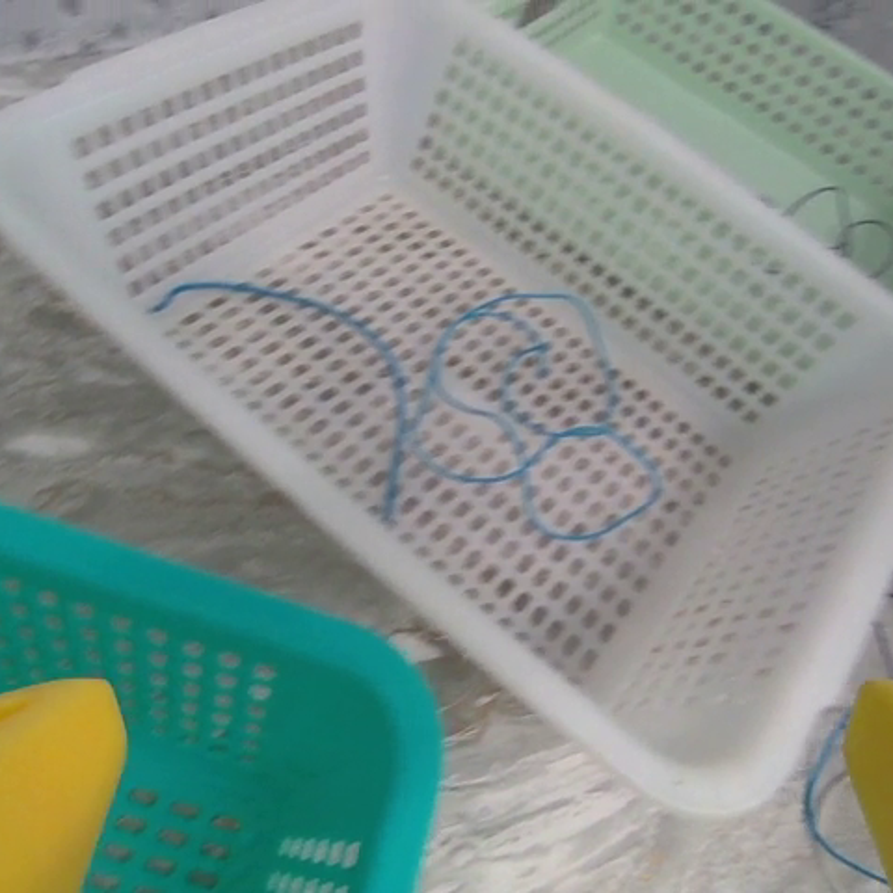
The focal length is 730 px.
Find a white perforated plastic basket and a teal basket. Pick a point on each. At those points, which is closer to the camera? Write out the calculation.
White perforated plastic basket: pixel (386, 159), depth ≈ 43.6 cm
Teal basket: pixel (287, 739), depth ≈ 23.4 cm
Compare the depths: 23.4 < 43.6
Closer to the camera: teal basket
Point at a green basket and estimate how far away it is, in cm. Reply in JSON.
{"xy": [886, 175], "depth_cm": 53.9}
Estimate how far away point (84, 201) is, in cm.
29.1
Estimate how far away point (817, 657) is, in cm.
23.1
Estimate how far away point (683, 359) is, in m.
0.397
